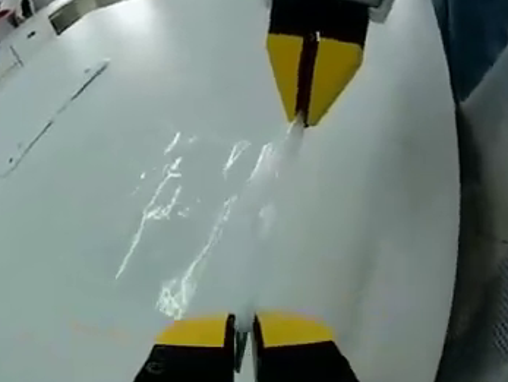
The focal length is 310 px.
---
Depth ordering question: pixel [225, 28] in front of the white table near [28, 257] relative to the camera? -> no
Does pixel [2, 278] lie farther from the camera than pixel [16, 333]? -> yes
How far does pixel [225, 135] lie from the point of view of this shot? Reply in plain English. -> 31.6 cm, roughly.
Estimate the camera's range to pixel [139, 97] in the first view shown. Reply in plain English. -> Pixel [139, 97] in the first view shown sits about 41.2 cm away.
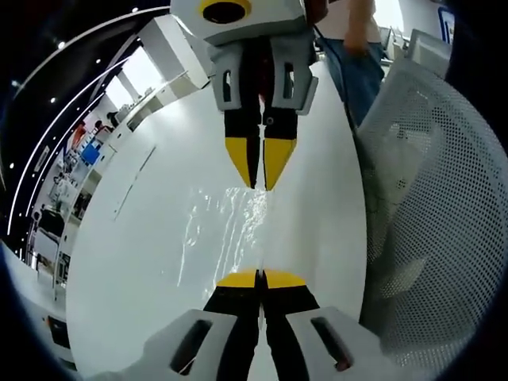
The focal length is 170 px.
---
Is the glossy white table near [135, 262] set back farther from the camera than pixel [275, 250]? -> yes
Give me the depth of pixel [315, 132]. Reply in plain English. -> Somewhere near 27.5 cm.
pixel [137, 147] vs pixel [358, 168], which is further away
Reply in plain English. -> I think pixel [137, 147].
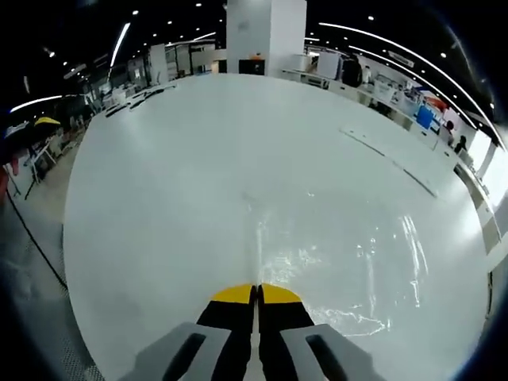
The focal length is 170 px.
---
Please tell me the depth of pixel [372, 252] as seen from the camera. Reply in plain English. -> The camera is 14.6 cm from pixel [372, 252].
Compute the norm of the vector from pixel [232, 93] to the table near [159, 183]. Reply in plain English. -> Estimated: 51.9 cm.
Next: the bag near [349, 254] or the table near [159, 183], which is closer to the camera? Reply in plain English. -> It looks like the bag is nearer.
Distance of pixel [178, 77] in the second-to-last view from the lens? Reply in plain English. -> Depth: 281.1 cm.
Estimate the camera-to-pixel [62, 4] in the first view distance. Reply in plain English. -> 203.7 cm, roughly.
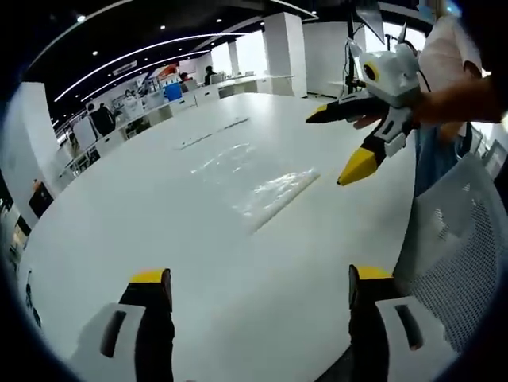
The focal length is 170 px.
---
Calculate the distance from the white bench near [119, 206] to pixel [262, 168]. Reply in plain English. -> Estimated: 35.8 cm.
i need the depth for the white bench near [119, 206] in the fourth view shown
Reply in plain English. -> 30.4 cm from the camera.
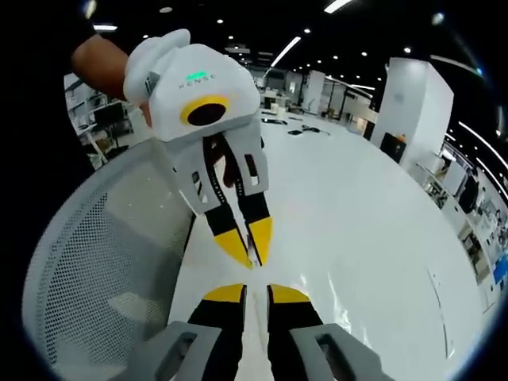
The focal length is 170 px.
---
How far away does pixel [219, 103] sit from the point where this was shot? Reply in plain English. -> I'd estimate 7.7 cm.
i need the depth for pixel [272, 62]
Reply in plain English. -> 430.8 cm from the camera.
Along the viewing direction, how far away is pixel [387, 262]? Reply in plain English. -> Somewhere near 26.0 cm.
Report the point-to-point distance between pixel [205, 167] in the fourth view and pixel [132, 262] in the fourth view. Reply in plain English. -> Estimated: 25.6 cm.
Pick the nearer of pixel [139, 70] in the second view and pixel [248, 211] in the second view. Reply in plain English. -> That would be pixel [248, 211] in the second view.
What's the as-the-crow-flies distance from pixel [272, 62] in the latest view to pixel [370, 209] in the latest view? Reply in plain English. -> The distance is about 637.9 cm.
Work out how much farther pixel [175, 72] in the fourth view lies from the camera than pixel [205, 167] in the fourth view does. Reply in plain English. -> About 432.9 cm.
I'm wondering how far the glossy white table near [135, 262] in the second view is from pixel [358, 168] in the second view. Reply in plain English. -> Roughly 42.8 cm.
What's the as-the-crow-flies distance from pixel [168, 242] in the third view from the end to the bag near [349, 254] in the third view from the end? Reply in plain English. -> Around 18.1 cm.
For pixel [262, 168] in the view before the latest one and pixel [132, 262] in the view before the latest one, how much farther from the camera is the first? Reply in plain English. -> That's about 14.4 cm.
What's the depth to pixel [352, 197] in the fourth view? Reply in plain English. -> 25.3 cm from the camera.
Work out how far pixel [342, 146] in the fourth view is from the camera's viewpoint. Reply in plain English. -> Roughly 38.2 cm.
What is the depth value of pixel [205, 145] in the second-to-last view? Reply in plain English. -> Approximately 46.4 cm.
